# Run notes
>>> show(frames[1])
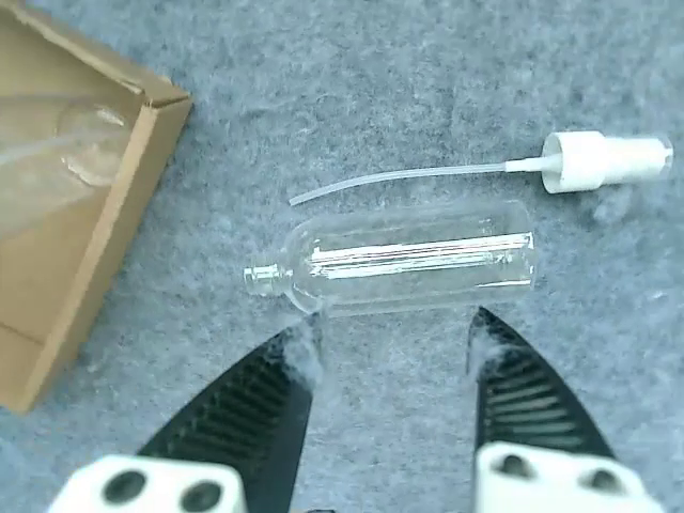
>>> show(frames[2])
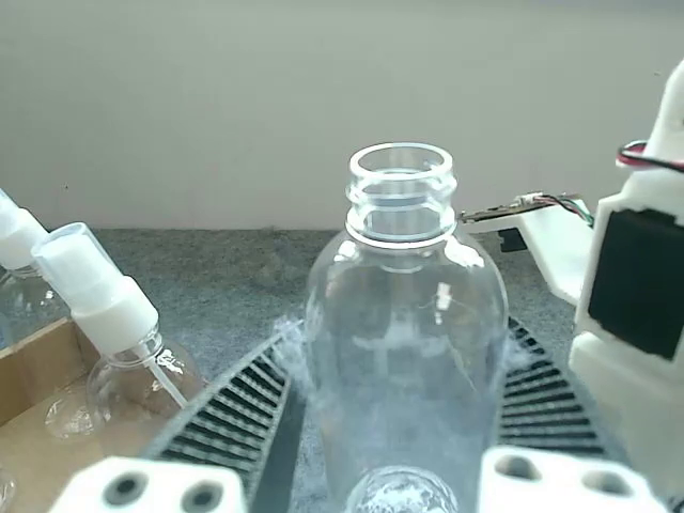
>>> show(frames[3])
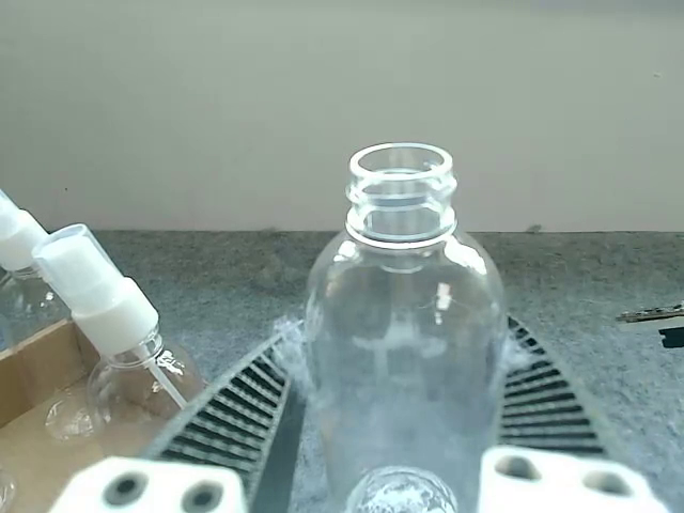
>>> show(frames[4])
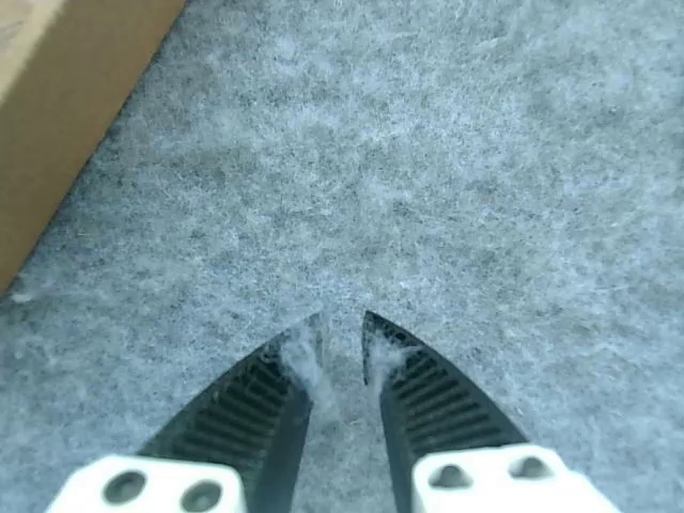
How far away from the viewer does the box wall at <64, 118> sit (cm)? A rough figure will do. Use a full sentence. The distance between the camera and the box wall at <64, 118> comes out to 12 cm.
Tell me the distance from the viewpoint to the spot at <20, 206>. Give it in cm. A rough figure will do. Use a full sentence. The camera depth at the spot at <20, 206> is 12 cm.
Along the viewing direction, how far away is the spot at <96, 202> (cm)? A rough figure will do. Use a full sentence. The range from the camera to the spot at <96, 202> is 14 cm.
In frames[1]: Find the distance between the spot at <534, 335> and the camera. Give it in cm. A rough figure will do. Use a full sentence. The camera depth at the spot at <534, 335> is 23 cm.
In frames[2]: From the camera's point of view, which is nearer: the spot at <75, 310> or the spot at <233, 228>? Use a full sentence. Between the spot at <75, 310> and the spot at <233, 228>, the one that comes first in depth is the spot at <75, 310>.
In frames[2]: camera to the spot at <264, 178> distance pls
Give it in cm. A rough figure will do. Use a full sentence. From the lens, the spot at <264, 178> is about 45 cm away.
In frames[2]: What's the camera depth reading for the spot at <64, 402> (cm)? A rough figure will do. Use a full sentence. The distance from the camera to the spot at <64, 402> is 27 cm.
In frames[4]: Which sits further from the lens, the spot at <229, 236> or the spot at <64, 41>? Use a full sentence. Checking the spot at <64, 41> against the spot at <229, 236>, the farther from the camera turns out to be the spot at <229, 236>.
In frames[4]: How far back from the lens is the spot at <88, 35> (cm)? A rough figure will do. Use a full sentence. The range from the camera to the spot at <88, 35> is 11 cm.
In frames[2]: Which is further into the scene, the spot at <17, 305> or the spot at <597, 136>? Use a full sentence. Comparing how far the spot at <17, 305> and the spot at <597, 136> are from the camera, the farther is the spot at <597, 136>.
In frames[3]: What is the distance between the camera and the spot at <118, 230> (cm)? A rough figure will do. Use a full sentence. Judging by eye, the spot at <118, 230> is 46 cm from the camera.
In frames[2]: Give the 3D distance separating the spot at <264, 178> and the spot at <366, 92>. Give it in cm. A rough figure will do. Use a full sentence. The 3D distance between the spot at <264, 178> and the spot at <366, 92> comes to 12 cm.
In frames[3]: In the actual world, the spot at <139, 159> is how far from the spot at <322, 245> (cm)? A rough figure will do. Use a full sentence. The distance separating the spot at <139, 159> and the spot at <322, 245> is roughly 18 cm.
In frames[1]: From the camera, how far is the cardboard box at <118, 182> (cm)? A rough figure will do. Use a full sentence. Measured from the camera, the cardboard box at <118, 182> is 17 cm away.
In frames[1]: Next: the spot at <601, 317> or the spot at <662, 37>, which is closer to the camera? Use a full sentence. Measured from the camera, the closer of the spot at <601, 317> and the spot at <662, 37> is the spot at <662, 37>.
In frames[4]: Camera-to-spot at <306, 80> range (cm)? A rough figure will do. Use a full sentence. Judging by eye, the spot at <306, 80> is 14 cm from the camera.
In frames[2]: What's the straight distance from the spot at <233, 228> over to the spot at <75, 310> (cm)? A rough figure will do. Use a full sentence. The distance from the spot at <233, 228> to the spot at <75, 310> is 32 cm.
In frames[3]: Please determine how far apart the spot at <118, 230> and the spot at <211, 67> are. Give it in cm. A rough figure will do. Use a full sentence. The estimated distance from the spot at <211, 67> to the spot at <118, 230> is 18 cm.
